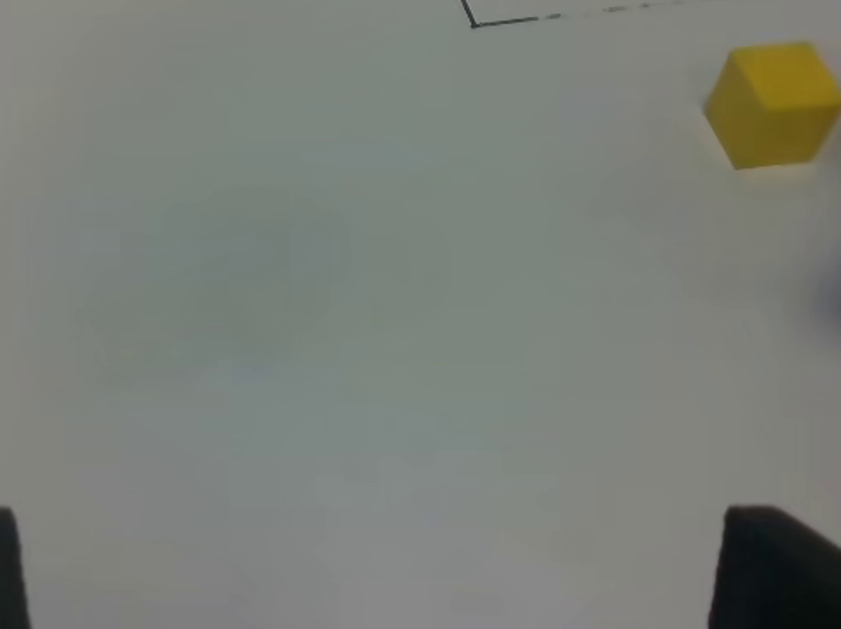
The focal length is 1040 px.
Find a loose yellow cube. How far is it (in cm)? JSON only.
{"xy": [771, 102], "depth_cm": 45.9}
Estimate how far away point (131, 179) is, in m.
0.469
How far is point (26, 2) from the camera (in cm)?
53.3
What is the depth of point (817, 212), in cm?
47.4
